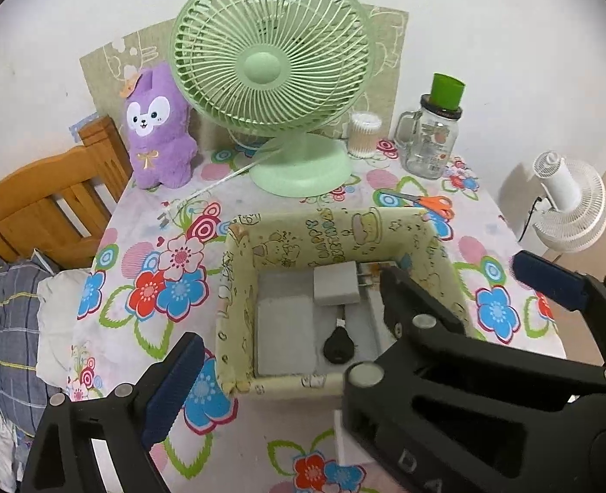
(1) Is the point at <288, 37> further back in the scene than the point at <479, 241>? Return a boolean.
Solution: False
(2) From the camera, how far is the point at <464, 435>?
Solution: Around 4.1 centimetres.
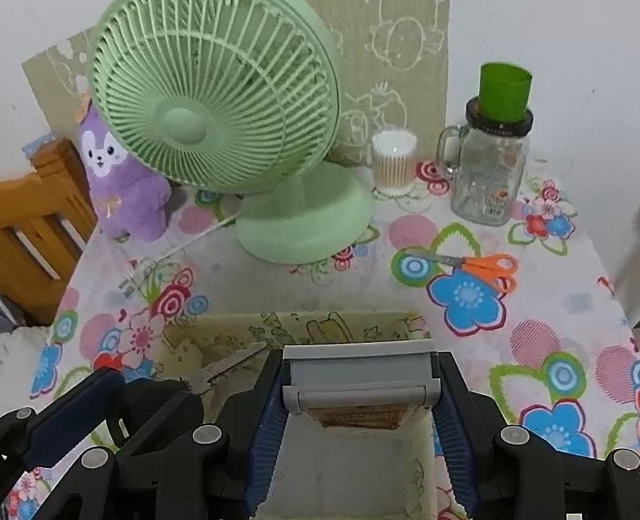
(3) Is the point at <467, 492> further back in the scene than the point at <633, 175>? Return a boolean.
Solution: False
(4) From the camera, how far is the point at <139, 512>?
Solution: Around 6.7 centimetres.
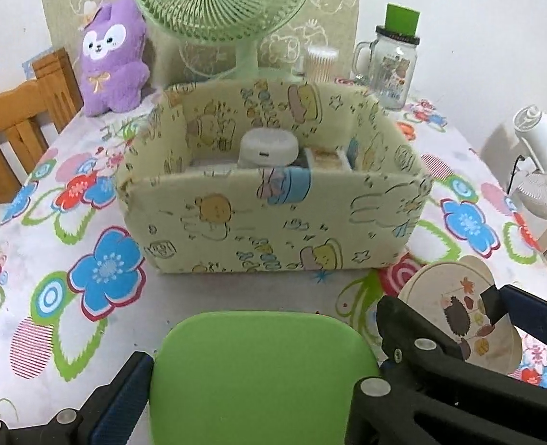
(5) Is the point at <217, 84> further back in the scene than the point at <325, 224>? Return a boolean.
Solution: True
(6) From the camera, how far is the point at <198, 64>?
Solution: Around 51.0 centimetres.
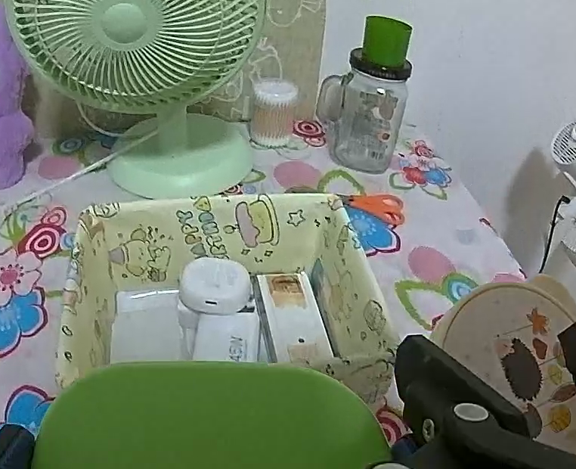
(7) Is the point at <108, 197> further back in the scene than the point at <382, 361>? Return a boolean.
Solution: True
(8) From the camera, how far is the point at <329, 111>?
Solution: Around 56.9 centimetres.
